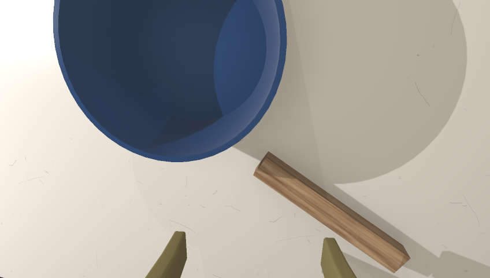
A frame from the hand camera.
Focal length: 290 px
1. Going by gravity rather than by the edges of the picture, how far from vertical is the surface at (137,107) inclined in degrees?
16
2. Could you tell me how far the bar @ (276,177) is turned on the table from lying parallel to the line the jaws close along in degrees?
33
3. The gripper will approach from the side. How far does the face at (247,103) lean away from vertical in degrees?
19
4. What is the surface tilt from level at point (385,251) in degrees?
0
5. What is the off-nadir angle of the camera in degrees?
18
